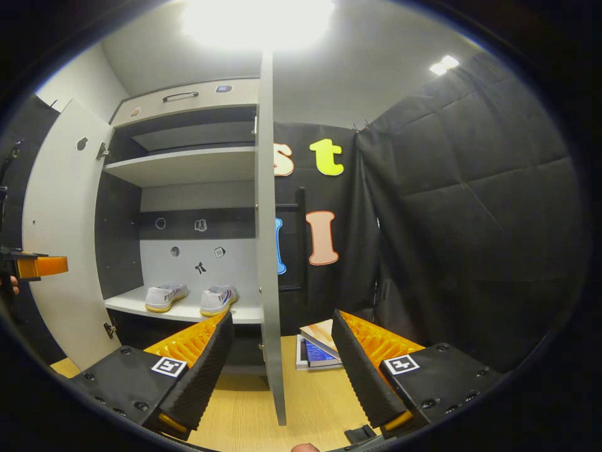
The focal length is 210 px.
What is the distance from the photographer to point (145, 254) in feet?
1.988

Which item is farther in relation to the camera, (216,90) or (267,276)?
(216,90)

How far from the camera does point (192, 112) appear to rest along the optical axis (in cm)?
44.3

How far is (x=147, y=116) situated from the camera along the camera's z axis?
0.392m

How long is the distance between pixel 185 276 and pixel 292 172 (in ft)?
2.822

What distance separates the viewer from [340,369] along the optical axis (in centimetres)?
56.8

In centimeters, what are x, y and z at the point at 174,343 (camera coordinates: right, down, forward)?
(-7.3, 7.9, 8.2)

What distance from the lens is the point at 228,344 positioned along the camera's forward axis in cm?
12.2

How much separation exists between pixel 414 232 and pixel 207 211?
89.7 cm

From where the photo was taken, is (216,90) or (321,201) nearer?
(216,90)

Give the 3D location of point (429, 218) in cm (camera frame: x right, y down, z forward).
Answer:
(54.7, -4.0, 72.3)

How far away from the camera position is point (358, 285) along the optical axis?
3.713 ft

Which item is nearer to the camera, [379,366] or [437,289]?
[379,366]

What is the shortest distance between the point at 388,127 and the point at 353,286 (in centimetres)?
109.3

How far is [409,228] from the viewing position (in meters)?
0.871

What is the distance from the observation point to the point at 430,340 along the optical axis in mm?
639

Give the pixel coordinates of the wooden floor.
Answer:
[256, 414]

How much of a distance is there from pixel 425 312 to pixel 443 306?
0.135 m
